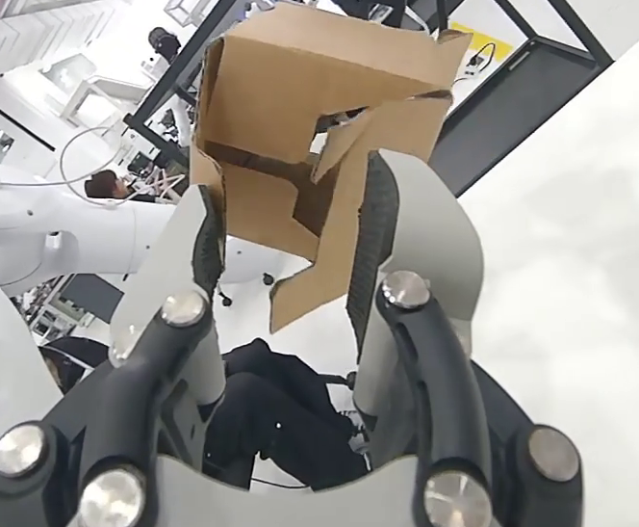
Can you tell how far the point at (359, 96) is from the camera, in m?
0.154m.

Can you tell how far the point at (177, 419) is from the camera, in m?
0.085m.

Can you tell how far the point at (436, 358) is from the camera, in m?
0.080m.

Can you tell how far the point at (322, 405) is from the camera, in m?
1.172m.

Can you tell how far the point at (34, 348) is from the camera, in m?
0.401m.

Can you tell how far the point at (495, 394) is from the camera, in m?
0.086m.

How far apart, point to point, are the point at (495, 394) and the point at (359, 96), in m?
0.104m.

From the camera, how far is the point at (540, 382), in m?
0.469m.

